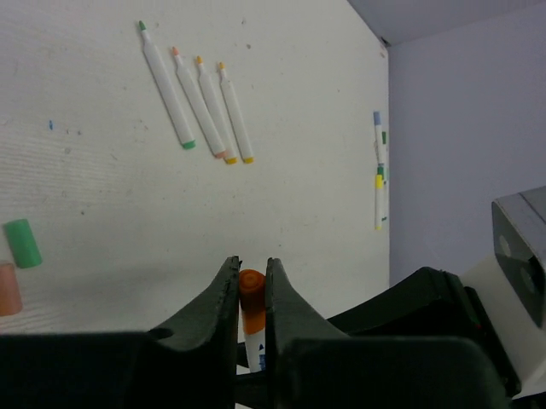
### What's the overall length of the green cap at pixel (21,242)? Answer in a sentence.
It comes to about 3.0 centimetres.

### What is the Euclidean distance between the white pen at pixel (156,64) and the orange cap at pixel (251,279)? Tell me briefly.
Roughly 23.4 centimetres in a straight line.

